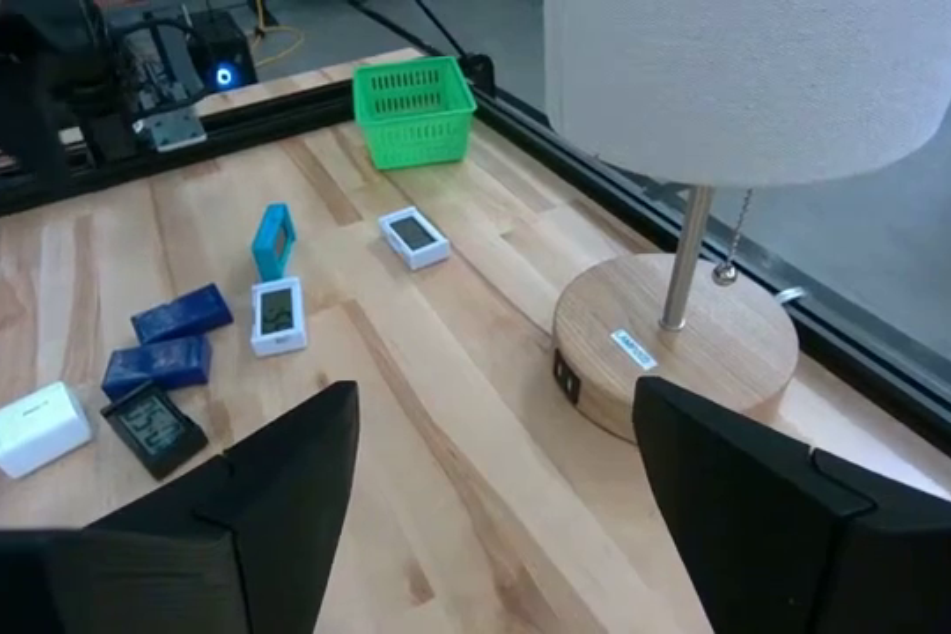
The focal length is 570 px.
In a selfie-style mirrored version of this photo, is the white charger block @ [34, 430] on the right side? yes
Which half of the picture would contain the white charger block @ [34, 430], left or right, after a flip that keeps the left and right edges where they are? left
